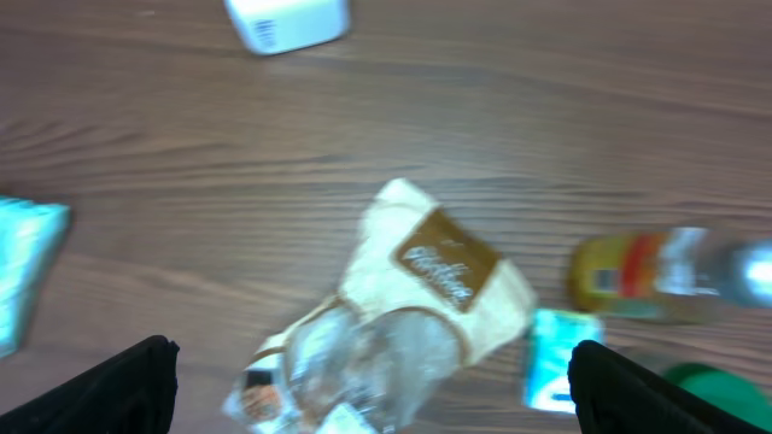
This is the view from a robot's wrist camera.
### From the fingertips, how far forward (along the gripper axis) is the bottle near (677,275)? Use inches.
4.1 in

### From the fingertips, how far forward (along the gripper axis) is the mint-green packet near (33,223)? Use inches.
8.4 in

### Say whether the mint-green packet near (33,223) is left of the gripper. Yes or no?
yes

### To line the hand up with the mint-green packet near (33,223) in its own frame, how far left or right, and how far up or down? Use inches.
11.4 in to the left and 2.6 in down

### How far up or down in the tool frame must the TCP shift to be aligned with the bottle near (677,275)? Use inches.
1.7 in down

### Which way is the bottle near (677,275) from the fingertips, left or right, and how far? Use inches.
6.1 in to the right

